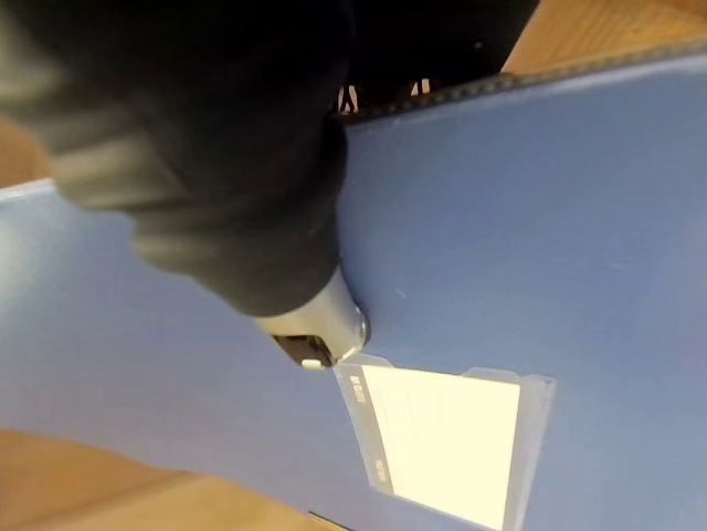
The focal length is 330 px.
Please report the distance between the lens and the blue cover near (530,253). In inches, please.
around 2.9 inches
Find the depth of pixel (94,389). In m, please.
around 0.167 meters
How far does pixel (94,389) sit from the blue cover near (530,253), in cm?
around 20.1 centimeters
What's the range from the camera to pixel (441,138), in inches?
around 2.7 inches
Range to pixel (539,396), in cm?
around 10.2 centimeters
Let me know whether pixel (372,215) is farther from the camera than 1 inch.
yes
